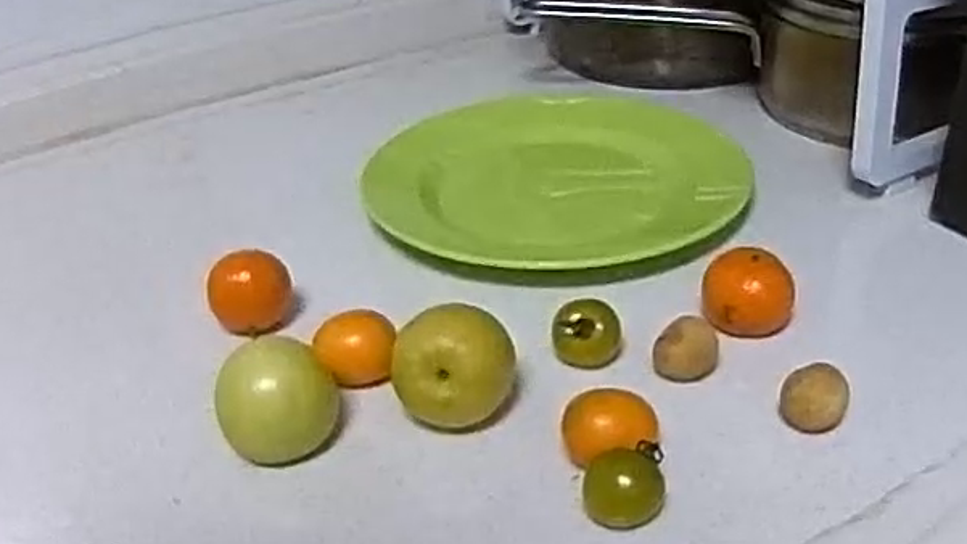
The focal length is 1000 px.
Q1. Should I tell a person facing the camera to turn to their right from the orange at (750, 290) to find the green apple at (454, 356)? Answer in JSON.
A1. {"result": "yes"}

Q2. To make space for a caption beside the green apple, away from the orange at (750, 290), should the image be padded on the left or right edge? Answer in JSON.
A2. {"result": "left"}

